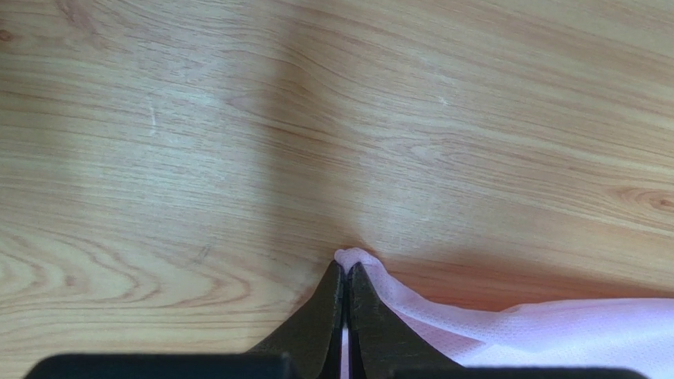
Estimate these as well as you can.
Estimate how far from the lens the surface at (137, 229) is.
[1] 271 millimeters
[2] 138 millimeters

[2]

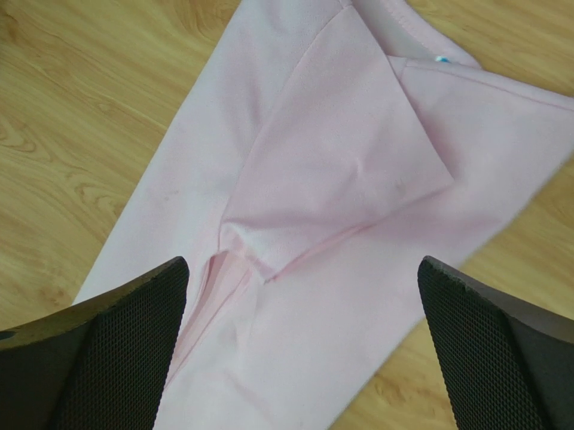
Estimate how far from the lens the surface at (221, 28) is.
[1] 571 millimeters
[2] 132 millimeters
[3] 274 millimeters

[3]

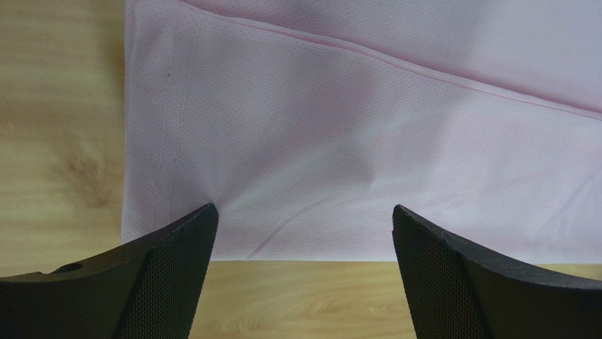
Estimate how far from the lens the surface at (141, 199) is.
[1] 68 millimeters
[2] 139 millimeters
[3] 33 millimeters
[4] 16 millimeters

[2]

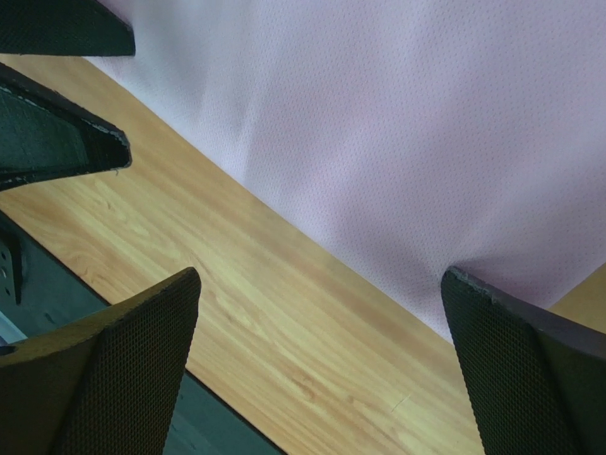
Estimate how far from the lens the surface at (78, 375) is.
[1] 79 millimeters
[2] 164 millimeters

[1]

